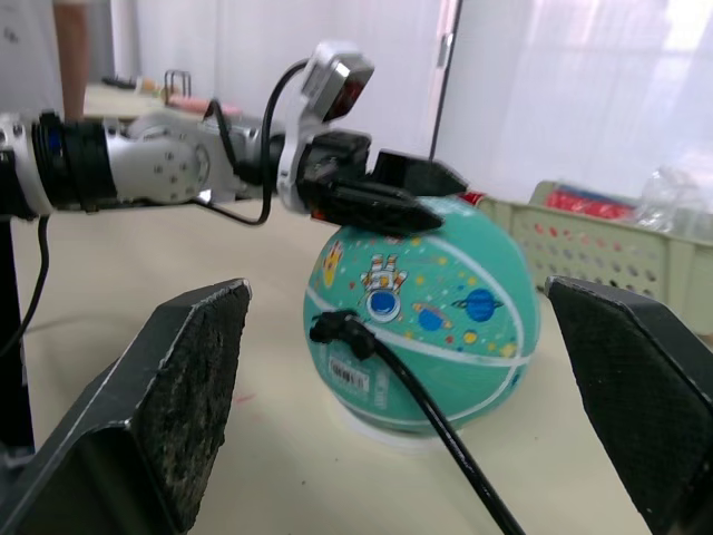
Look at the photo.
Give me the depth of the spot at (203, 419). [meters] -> 0.07
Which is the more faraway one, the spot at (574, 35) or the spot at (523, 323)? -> spot at (574, 35)
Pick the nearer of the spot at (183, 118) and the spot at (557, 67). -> spot at (183, 118)
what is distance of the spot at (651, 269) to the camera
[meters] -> 0.49
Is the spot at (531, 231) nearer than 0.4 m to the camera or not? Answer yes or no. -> No.
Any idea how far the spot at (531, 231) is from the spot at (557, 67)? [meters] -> 0.52
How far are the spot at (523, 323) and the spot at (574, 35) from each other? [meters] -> 0.83
